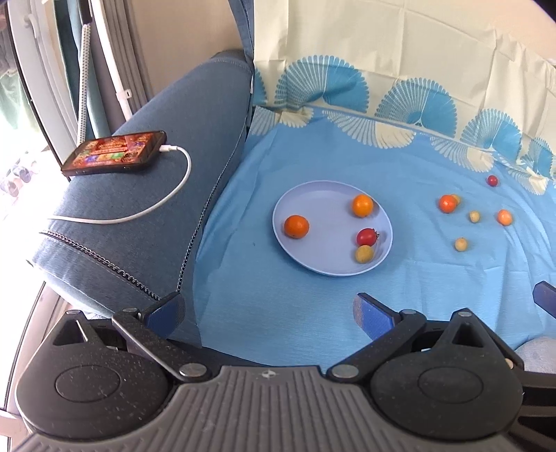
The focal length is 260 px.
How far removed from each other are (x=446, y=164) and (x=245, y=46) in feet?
2.037

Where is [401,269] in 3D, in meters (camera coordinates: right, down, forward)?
(0.203, 0.057, 0.364)

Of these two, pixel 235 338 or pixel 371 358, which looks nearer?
pixel 371 358

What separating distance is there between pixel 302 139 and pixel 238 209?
25.2 centimetres

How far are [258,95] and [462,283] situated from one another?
62.8 centimetres

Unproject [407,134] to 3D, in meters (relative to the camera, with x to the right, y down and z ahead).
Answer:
(0.369, -0.267, 0.595)

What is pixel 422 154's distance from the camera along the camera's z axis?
1.803ft

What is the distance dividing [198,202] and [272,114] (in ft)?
1.249

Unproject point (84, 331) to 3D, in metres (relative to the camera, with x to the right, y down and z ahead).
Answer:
(-0.067, 0.036, 0.070)

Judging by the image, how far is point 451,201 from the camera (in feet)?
1.393

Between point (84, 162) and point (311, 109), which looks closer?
point (84, 162)

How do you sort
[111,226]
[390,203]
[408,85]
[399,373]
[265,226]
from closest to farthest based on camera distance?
[399,373] → [111,226] → [265,226] → [390,203] → [408,85]

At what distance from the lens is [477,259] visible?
362mm

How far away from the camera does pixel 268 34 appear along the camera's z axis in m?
0.514

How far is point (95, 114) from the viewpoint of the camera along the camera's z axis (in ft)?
1.983

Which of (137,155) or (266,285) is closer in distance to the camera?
(137,155)

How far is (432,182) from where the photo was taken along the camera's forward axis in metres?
0.489

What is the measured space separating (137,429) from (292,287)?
1.048ft

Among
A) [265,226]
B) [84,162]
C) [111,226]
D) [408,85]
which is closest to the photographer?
[111,226]

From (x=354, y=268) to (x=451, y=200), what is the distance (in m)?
0.276

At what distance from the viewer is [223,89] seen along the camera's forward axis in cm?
48.7

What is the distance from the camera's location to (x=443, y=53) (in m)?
0.451

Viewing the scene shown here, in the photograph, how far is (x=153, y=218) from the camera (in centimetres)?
26.7
